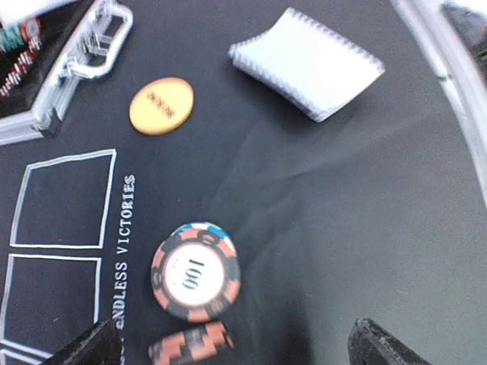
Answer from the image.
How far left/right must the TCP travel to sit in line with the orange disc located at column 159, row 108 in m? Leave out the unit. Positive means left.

0.054

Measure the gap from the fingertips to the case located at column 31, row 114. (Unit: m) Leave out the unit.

0.218

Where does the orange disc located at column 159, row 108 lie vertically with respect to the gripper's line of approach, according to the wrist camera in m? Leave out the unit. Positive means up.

0.061

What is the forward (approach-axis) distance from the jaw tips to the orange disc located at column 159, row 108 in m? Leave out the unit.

0.138

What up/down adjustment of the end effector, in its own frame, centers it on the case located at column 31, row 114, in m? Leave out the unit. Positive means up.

0.068

